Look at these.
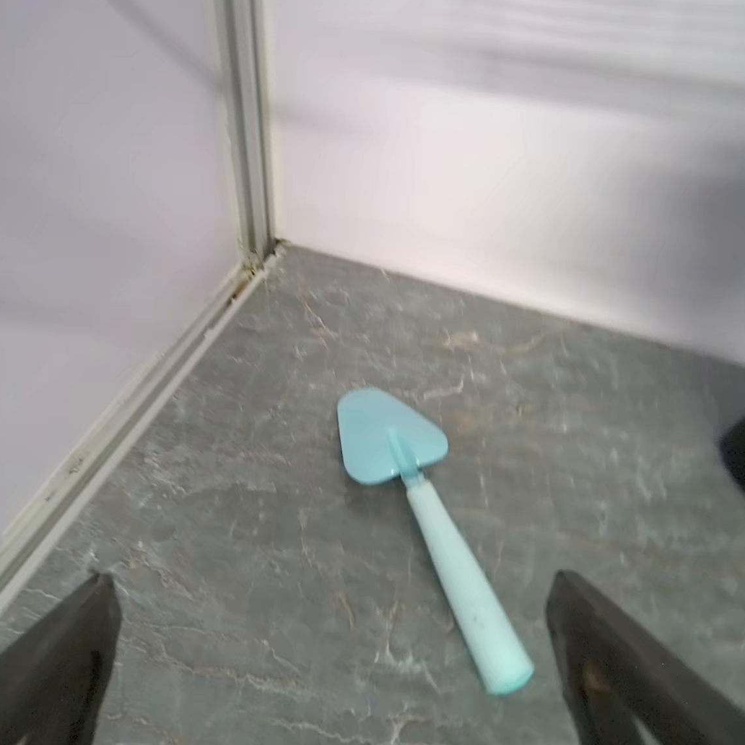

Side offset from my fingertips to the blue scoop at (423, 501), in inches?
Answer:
right by 2.5 inches
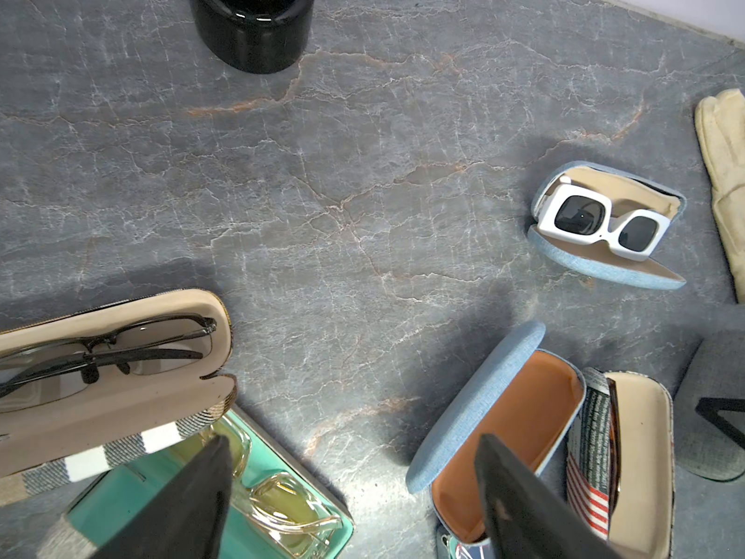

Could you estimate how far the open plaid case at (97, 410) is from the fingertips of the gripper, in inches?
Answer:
around 7.4 inches
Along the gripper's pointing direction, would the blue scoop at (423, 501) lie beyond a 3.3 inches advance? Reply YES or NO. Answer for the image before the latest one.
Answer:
YES
